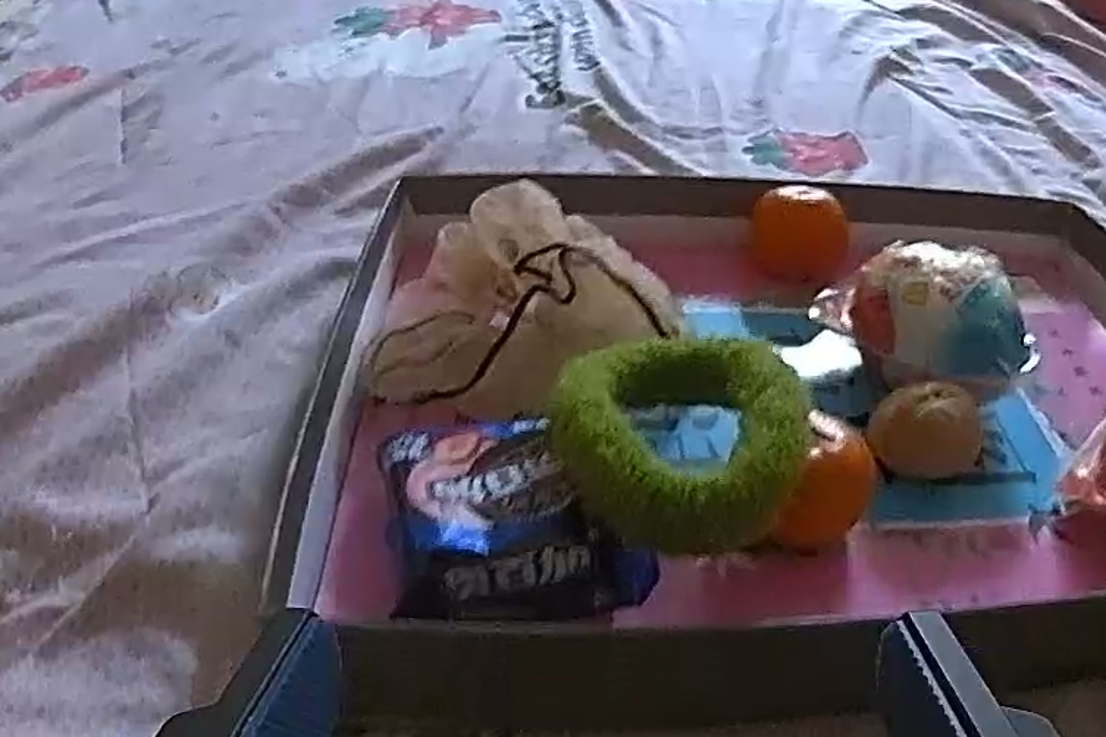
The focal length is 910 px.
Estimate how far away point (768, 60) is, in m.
0.559
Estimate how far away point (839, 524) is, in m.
0.227
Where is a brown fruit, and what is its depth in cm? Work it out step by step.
Position in the image: (921, 429)
Endpoints: (922, 382), (927, 479)
Apparent size = √((927 − 922)² + (479 − 382)²) = 97 px
True size ≈ 2.8 cm
Depth = focal length × true size ÷ apparent size = 910 × 2.8 ÷ 97 = 26.3 cm
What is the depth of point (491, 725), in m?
0.190
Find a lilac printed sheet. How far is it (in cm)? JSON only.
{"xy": [43, 289], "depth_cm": 31.0}
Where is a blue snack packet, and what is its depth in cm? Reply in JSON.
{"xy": [508, 516], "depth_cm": 20.4}
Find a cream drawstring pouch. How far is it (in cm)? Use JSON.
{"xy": [516, 310], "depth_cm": 25.9}
